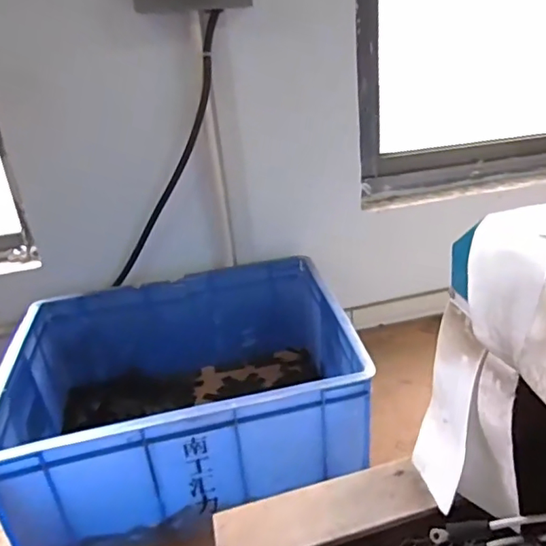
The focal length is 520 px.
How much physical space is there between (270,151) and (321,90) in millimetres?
159

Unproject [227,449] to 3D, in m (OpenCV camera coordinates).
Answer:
(-0.063, 0.248, 0.773)

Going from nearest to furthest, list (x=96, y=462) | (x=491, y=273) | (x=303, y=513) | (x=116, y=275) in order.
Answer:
(x=491, y=273) → (x=303, y=513) → (x=96, y=462) → (x=116, y=275)

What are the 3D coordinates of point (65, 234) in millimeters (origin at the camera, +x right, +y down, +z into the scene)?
(-402, -77, 1051)

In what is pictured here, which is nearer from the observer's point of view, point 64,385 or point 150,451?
point 150,451

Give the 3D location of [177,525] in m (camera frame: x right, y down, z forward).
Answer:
(-0.135, 0.359, 0.794)

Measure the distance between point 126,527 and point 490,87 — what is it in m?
1.268

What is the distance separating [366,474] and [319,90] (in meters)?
0.709

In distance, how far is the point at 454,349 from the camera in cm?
51.2

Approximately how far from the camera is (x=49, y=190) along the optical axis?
1040 mm

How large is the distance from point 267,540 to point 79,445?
297 millimetres

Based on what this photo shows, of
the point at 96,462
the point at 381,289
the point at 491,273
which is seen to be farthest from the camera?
the point at 381,289

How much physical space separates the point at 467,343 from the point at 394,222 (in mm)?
686

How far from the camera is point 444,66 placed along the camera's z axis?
52.42 inches

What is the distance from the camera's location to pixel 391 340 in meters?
1.154

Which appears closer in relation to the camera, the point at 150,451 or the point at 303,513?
the point at 303,513

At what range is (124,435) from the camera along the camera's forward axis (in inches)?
28.41

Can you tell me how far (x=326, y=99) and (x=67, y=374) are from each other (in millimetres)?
732

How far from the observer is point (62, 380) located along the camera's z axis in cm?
104.6

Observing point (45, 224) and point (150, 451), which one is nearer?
point (150, 451)

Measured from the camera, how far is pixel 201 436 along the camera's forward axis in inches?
29.73

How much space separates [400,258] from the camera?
1174 millimetres

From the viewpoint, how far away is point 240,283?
108.7 centimetres
